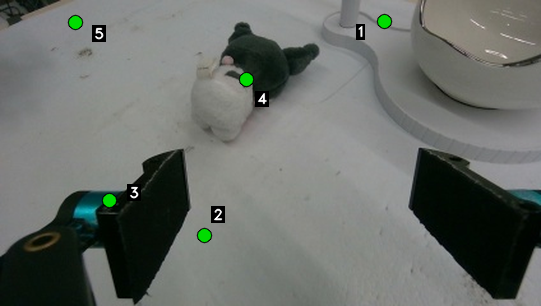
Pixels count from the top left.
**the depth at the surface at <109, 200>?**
72 mm.

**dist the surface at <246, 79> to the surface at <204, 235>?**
121 mm.

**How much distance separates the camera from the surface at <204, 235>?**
190 mm.

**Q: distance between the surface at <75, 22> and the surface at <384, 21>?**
438 mm.

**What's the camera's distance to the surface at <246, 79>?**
220 mm.

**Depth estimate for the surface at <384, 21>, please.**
331 mm.

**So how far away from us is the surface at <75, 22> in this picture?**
412 mm.

